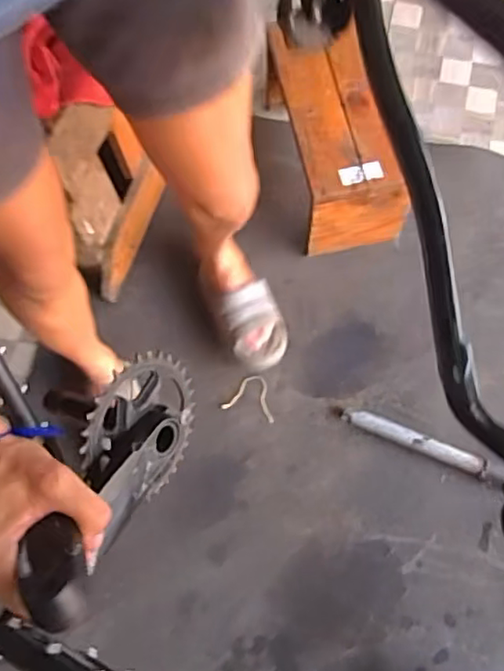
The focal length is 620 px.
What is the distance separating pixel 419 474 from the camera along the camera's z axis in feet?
3.691

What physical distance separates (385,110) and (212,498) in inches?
32.75

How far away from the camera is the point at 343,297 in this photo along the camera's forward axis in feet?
4.219

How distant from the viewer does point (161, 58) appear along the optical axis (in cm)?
59.1

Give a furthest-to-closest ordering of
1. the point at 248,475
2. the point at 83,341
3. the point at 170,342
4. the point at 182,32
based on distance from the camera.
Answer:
1. the point at 170,342
2. the point at 248,475
3. the point at 83,341
4. the point at 182,32

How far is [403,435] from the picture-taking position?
1.125m

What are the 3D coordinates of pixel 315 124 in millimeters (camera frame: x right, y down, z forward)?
(116, -382, 1146)

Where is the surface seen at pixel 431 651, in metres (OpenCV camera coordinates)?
(0.309, 0.544, 1.032)

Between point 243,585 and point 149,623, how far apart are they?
0.176 m

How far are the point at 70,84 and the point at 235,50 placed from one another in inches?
17.21

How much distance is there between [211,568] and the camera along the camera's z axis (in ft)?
3.583

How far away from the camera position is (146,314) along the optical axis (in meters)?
1.291

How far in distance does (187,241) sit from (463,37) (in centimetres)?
80.0

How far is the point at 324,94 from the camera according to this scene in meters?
1.168

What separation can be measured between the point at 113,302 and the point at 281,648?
0.741 m

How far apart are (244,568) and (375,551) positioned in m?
0.239

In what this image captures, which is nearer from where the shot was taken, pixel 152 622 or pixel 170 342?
pixel 152 622

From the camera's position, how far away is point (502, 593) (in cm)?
105.0

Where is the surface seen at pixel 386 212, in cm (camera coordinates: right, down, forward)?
(25.3, -23.0, 117.2)

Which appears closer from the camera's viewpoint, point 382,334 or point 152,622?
point 152,622

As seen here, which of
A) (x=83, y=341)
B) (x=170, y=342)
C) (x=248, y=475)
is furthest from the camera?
(x=170, y=342)

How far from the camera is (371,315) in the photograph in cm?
128.1
